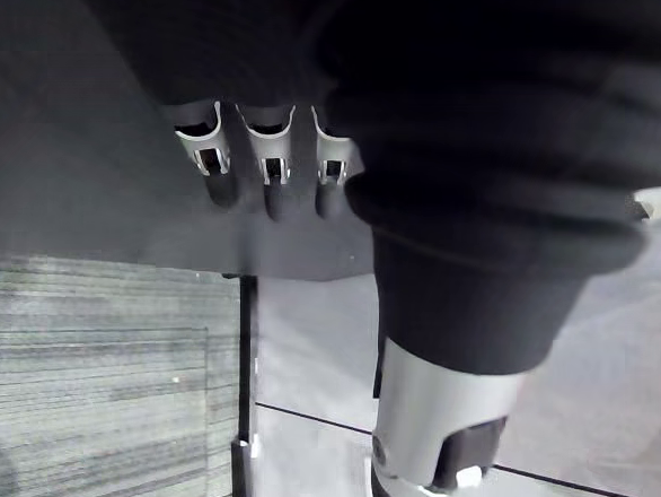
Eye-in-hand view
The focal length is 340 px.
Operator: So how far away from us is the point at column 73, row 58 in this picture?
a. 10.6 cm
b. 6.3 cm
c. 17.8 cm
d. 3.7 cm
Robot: a. 10.6 cm
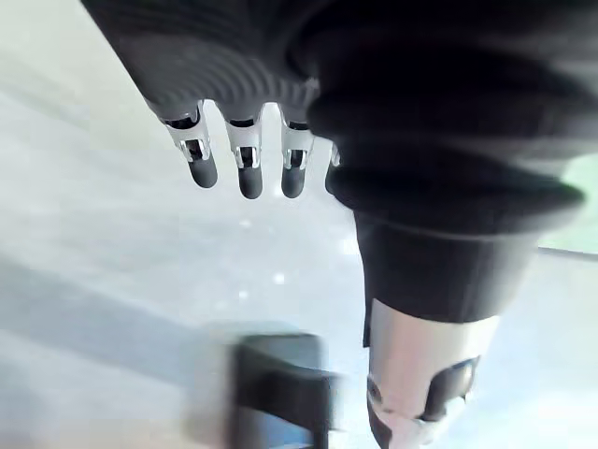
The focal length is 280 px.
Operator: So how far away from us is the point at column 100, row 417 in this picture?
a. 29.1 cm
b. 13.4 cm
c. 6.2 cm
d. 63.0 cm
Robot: b. 13.4 cm
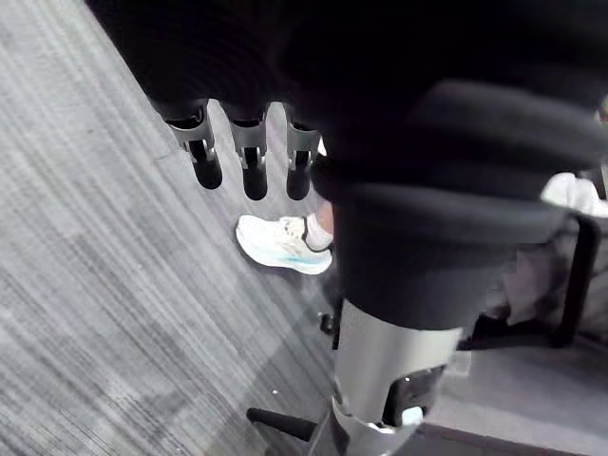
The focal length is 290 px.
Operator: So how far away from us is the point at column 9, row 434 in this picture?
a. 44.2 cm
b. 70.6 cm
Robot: a. 44.2 cm
